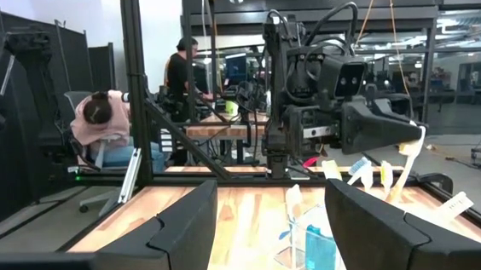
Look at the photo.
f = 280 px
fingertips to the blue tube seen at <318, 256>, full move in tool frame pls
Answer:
8.2 cm to the right, 21.7 cm down, 20.6 cm forward.
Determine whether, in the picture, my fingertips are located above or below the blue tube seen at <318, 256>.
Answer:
Above.
